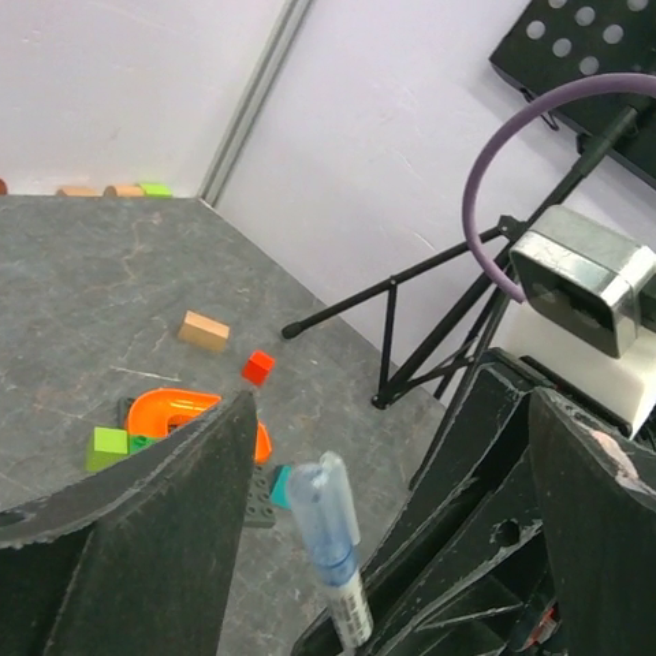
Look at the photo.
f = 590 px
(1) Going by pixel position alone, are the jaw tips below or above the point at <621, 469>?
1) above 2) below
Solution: 1)
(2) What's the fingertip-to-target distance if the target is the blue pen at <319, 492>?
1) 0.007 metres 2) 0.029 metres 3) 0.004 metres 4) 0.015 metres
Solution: 2)
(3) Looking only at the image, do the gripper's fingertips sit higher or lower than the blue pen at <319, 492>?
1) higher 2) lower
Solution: 1)
